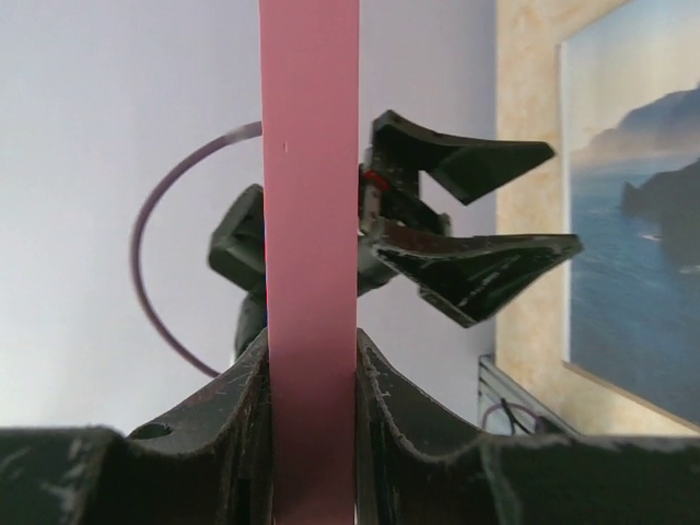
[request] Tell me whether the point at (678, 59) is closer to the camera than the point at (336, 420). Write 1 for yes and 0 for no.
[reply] 0
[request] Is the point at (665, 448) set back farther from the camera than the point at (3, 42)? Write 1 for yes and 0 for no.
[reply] 0
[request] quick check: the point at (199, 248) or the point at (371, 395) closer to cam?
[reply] the point at (371, 395)
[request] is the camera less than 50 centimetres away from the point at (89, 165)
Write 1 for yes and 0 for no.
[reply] 0
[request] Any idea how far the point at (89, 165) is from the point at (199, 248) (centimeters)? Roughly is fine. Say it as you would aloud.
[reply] twenty-two centimetres
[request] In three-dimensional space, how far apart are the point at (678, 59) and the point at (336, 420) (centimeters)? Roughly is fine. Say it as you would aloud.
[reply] forty-eight centimetres
